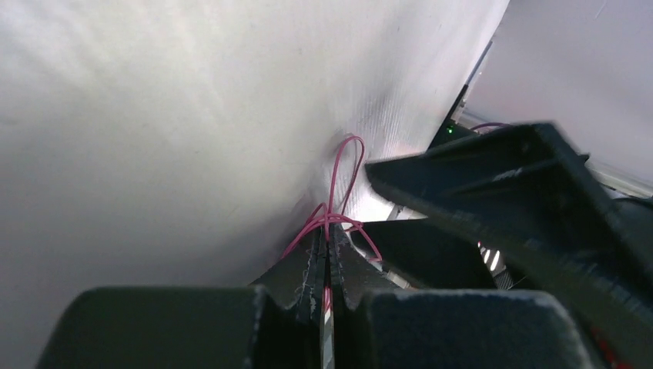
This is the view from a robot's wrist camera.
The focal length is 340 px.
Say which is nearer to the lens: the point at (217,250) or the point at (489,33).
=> The point at (217,250).
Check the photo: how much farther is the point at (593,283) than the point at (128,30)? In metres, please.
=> About 0.073 m.
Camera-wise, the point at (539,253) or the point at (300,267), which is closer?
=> The point at (300,267).
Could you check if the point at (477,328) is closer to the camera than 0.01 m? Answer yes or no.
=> No.
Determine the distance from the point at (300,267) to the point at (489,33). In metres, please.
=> About 0.568 m.
